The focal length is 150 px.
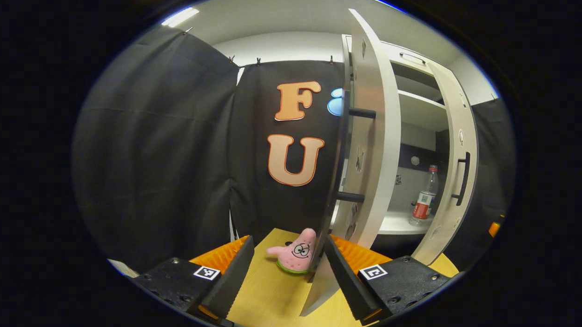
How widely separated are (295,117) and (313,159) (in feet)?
0.933

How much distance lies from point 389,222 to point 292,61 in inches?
46.88

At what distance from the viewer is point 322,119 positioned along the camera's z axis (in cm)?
76.8

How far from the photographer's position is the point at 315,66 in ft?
2.597

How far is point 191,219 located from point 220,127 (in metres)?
0.597

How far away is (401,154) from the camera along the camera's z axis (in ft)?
1.715

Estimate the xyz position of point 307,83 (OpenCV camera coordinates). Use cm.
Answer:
(9.8, -55.9, 79.3)

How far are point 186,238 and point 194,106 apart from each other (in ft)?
2.506

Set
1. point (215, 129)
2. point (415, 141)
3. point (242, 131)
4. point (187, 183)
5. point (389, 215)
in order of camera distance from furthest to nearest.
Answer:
1. point (242, 131)
2. point (215, 129)
3. point (187, 183)
4. point (415, 141)
5. point (389, 215)

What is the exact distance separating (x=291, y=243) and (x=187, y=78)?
44.00 inches

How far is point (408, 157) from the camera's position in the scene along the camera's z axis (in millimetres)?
511

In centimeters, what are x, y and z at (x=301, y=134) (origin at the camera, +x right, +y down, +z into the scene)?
(5.7, -18.5, 80.1)

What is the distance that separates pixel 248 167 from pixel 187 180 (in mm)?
373

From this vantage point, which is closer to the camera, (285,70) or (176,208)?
(176,208)

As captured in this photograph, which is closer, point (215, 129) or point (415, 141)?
point (415, 141)

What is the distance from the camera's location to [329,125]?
76.0cm

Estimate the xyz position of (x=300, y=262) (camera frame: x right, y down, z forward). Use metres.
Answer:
(0.037, 0.420, 0.441)

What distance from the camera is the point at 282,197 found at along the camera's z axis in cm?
83.9

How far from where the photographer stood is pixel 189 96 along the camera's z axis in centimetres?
53.7

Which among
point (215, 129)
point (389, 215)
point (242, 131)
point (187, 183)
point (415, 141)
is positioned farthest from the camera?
point (242, 131)

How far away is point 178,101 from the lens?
0.483 meters

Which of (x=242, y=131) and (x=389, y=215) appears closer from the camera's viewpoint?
(x=389, y=215)

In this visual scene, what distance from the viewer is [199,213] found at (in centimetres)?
64.0
